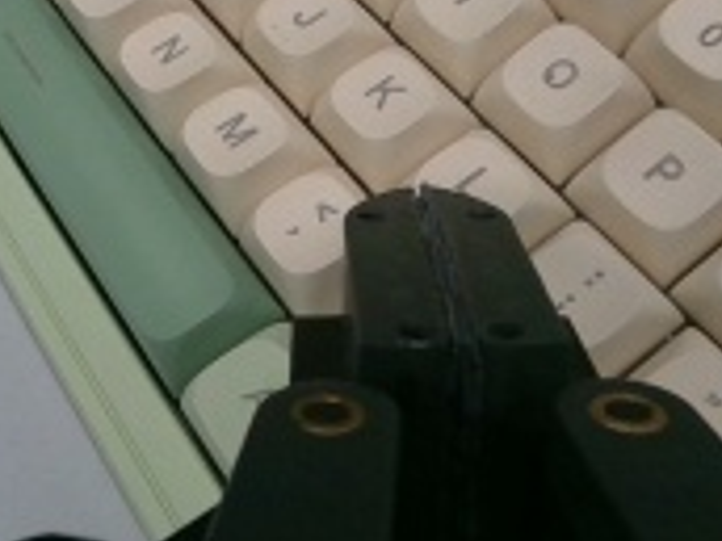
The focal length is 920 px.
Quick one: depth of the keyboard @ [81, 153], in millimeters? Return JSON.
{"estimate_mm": 129}
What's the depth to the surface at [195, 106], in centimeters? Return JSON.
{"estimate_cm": 13.0}
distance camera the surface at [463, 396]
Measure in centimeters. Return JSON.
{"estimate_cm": 7.3}
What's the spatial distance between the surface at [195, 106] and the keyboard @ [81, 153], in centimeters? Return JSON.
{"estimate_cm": 1.8}
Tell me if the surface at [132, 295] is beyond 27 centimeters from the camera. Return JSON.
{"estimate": false}
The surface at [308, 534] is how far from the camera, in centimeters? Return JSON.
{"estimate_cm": 5.7}
